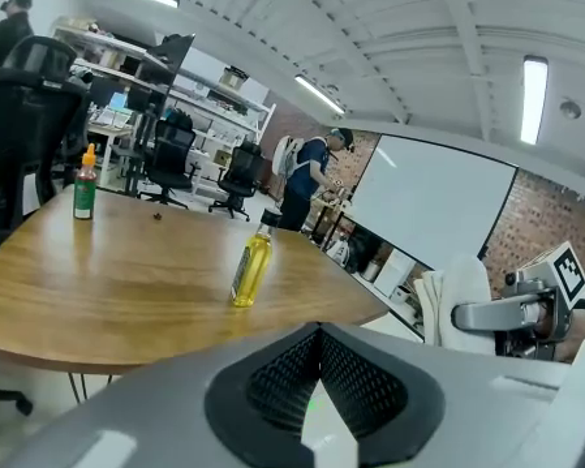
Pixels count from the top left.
Input: Looking at this photo, what's the depth of the bottle at [250, 266]?
Output: 38.4 centimetres
Input: Is it the case that the cloth at [456, 300] lies farther from the camera than the point at [283, 245]? Write 1 for yes and 0 for no.
Output: 0
Input: The point at [420, 110] farther than the point at [368, 71] by?
Output: 41.2 centimetres
Input: Would the point at [180, 273] be farther from the viewpoint than the point at [360, 78]? Write 1 for yes and 0 for no.
Output: 0
Input: Next, the distance between the point at [257, 274] and the bottle at [250, 266].
Output: 2.2 centimetres
